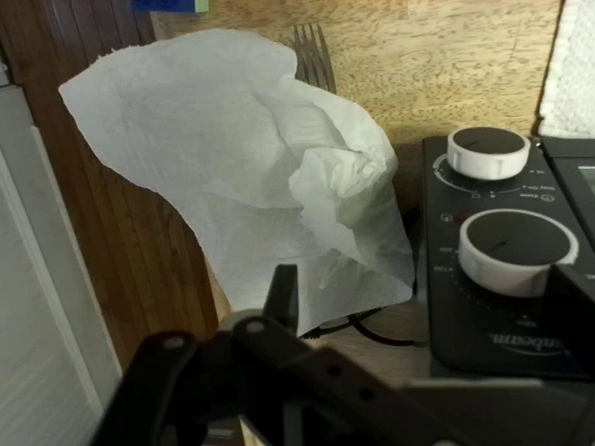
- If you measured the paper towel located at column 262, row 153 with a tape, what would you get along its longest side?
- around 24.0cm
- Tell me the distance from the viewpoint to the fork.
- around 30.9cm
